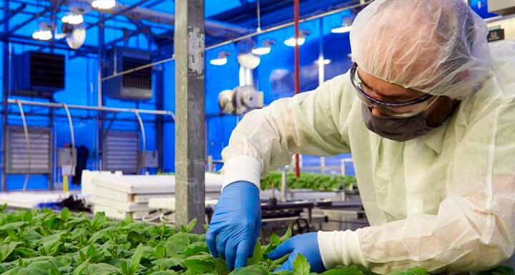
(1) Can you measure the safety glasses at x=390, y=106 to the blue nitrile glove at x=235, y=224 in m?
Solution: 0.40 metres.
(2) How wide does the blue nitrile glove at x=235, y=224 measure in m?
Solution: 0.10 metres.
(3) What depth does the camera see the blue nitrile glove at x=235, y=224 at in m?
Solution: 1.69 metres.
